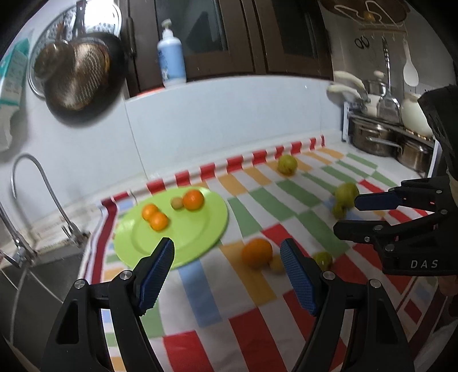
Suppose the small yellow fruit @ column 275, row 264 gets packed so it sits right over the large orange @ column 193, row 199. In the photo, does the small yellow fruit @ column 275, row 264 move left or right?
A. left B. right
A
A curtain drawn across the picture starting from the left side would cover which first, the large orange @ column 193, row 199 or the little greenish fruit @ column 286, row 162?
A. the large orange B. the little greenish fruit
A
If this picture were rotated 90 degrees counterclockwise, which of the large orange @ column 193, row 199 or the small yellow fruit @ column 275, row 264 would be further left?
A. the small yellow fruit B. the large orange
B
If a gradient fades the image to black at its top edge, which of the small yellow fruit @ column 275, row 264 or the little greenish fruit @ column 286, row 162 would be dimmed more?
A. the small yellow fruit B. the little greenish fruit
B
